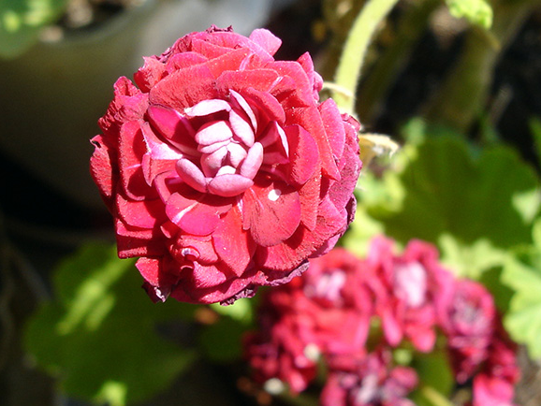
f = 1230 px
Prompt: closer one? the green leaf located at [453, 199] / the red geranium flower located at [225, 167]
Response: the red geranium flower

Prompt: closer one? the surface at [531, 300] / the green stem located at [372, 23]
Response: the green stem located at [372, 23]

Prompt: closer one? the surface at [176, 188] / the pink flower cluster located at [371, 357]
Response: the surface at [176, 188]

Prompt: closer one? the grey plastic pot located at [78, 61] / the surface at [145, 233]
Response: the surface at [145, 233]

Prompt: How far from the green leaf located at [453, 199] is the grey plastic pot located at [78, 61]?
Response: 13.8cm

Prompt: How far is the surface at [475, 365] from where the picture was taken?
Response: 38.0cm

